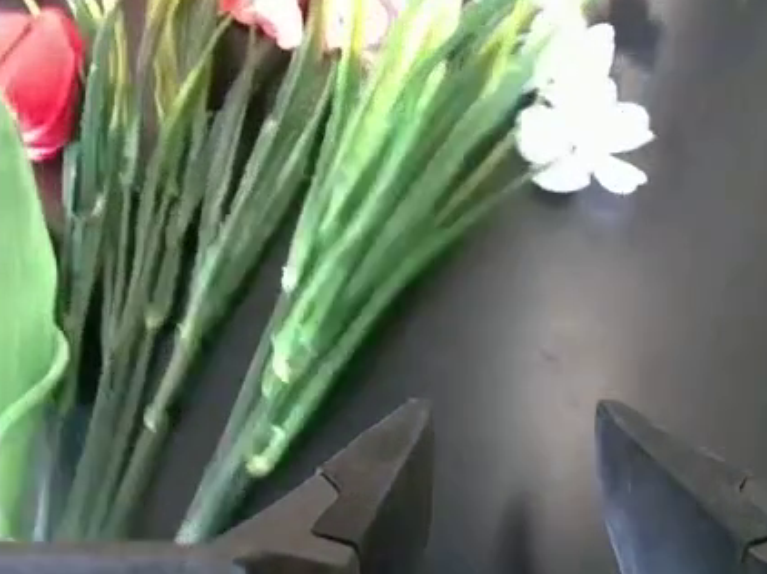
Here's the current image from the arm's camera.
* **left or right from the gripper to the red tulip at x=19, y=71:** left
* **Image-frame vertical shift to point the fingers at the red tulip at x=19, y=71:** up
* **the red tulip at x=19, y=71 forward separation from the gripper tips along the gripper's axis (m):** 0.073
